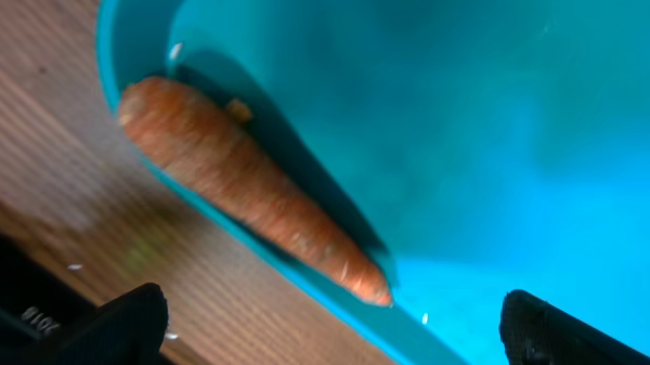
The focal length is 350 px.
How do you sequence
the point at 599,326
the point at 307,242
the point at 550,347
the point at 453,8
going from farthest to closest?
the point at 599,326 > the point at 307,242 > the point at 453,8 > the point at 550,347

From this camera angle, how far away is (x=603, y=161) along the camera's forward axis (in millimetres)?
117

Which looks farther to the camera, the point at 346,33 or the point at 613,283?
the point at 613,283

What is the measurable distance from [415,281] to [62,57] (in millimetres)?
162

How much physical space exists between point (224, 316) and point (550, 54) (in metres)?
0.180

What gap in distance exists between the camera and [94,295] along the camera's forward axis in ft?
0.617

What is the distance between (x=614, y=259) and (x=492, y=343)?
66 millimetres

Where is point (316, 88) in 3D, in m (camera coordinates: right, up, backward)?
(-0.003, 0.032, -0.118)

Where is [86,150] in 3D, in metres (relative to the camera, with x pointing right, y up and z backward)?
(-0.097, 0.013, -0.144)

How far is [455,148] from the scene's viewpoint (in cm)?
12.2

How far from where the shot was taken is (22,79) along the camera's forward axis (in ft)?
0.436

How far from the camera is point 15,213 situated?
0.547 ft

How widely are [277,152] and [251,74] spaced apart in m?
0.029

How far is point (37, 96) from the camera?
0.445ft

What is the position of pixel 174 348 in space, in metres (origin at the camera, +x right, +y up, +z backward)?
(-0.085, -0.095, -0.202)

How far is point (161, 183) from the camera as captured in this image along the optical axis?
148 mm

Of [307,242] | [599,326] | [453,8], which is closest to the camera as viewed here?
[453,8]

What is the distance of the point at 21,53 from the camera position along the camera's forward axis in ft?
0.420

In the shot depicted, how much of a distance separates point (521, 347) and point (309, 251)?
74 mm

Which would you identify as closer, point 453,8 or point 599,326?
point 453,8

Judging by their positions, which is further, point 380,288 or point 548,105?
point 380,288

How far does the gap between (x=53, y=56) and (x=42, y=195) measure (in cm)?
6.7

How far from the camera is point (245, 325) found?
0.185m
